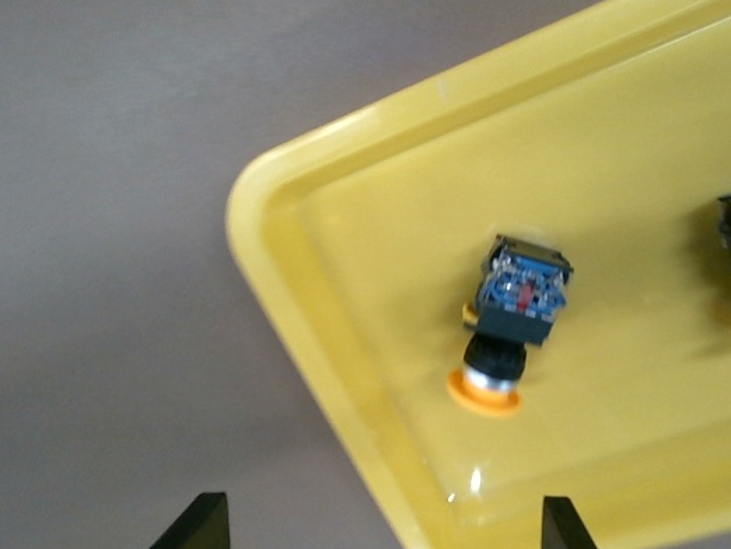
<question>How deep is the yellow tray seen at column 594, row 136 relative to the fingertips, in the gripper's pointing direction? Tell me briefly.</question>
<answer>Roughly 8.7 centimeters ahead of the tips.</answer>
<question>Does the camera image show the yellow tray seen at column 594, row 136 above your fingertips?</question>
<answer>Yes.</answer>
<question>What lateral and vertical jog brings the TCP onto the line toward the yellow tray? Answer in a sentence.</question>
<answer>Translate 8.4 centimeters to the right and 12.8 centimeters up.</answer>
